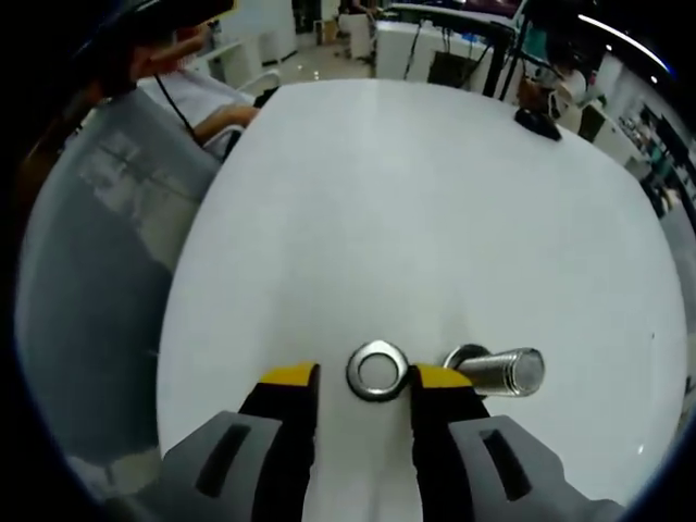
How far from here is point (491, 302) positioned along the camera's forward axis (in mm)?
135

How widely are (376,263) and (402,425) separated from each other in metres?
0.102

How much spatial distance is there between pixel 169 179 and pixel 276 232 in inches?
5.71

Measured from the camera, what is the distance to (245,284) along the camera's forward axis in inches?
5.67

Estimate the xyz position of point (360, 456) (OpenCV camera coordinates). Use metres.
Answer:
(0.002, 0.107, 0.096)

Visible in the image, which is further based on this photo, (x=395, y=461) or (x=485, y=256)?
(x=485, y=256)

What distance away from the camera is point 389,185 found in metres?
0.182

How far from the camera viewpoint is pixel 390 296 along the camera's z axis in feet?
0.457

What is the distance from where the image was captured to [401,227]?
6.38 inches

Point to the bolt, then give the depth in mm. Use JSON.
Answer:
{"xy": [495, 371], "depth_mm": 69}

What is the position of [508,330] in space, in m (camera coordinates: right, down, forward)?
(0.101, 0.043, 0.126)

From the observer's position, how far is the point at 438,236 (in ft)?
0.520

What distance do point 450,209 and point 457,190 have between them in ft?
0.083

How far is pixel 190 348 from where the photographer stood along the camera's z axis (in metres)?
0.122

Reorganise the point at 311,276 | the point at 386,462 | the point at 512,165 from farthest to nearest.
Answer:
the point at 512,165
the point at 311,276
the point at 386,462

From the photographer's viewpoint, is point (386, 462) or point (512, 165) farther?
point (512, 165)

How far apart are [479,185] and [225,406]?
0.873ft

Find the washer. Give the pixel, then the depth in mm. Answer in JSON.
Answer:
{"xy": [377, 371], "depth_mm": 119}

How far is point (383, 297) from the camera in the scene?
139 millimetres
